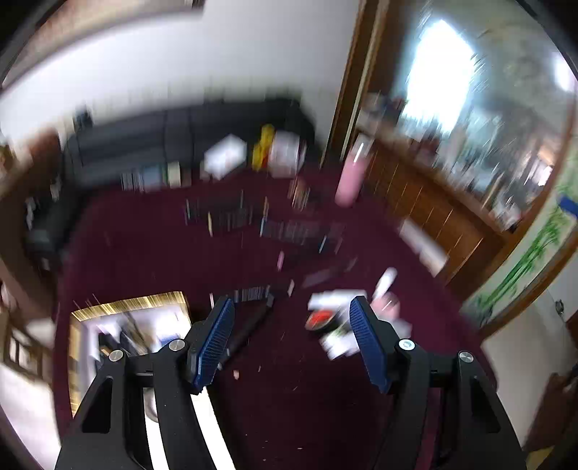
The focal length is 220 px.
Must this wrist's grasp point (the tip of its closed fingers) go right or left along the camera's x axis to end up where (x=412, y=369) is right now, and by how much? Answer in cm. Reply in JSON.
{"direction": "right", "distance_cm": 4.2}

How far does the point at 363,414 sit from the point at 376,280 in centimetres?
27.3

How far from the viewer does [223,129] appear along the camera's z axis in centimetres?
117.1

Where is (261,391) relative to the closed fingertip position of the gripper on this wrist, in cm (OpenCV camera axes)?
(-4.1, 17.3, 13.3)

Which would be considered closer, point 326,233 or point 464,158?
point 326,233

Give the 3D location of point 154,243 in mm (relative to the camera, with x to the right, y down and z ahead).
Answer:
(-290, -4, 410)

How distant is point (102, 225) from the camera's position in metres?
0.41

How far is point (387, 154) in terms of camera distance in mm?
1067

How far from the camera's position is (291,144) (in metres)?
1.19

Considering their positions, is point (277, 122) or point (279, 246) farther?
point (277, 122)

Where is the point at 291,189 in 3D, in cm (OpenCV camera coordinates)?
(0.4, -15.6, 61.8)

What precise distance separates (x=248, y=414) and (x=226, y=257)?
28.8 centimetres

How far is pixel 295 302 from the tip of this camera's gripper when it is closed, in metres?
0.26

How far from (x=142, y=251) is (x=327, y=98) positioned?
1.70 meters

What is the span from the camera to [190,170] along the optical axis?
1.18m

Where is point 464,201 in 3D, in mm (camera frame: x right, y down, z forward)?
(753, -187, 720)

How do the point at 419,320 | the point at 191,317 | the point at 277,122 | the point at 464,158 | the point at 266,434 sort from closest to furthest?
the point at 266,434 → the point at 191,317 → the point at 419,320 → the point at 464,158 → the point at 277,122

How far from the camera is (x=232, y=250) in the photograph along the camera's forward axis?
0.44 m

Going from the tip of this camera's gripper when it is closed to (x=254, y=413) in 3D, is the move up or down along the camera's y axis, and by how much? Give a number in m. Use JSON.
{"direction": "down", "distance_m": 0.197}

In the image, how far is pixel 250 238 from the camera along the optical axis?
46.9 cm

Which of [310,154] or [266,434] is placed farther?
[310,154]

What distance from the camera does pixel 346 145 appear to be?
148.4 centimetres

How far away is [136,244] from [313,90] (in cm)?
161.0

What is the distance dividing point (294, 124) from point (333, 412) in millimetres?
1513

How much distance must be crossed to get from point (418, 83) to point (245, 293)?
1.48 meters

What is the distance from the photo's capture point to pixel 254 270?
1.352 ft

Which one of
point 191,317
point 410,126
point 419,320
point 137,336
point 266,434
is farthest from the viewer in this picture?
point 410,126
